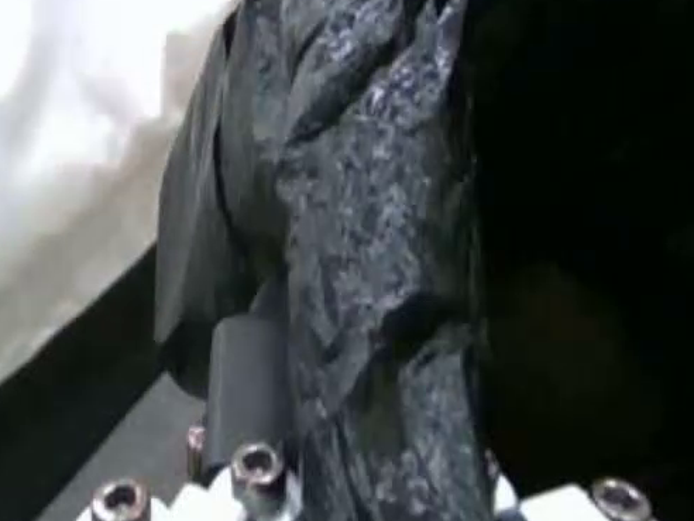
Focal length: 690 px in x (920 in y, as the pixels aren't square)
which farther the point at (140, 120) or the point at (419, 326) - The point at (140, 120)
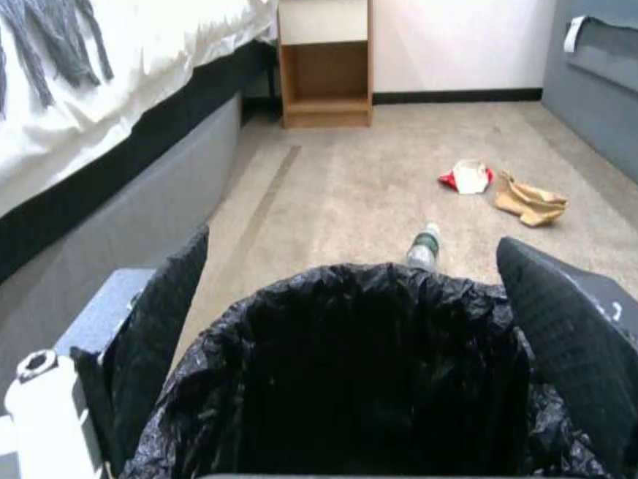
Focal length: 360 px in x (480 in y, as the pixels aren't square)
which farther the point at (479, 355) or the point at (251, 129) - The point at (251, 129)
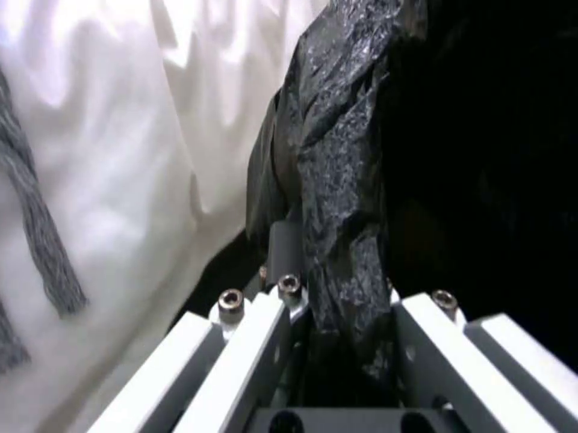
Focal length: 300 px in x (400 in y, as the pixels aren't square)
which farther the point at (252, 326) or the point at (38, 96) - The point at (38, 96)
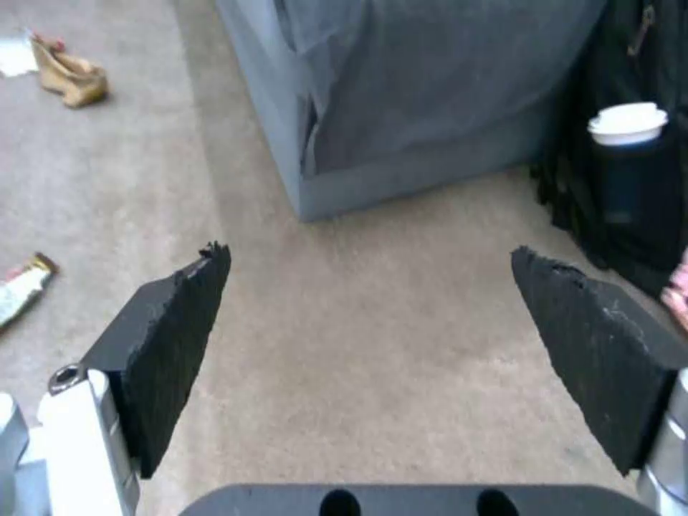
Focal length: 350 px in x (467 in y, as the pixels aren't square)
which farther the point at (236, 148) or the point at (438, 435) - The point at (236, 148)
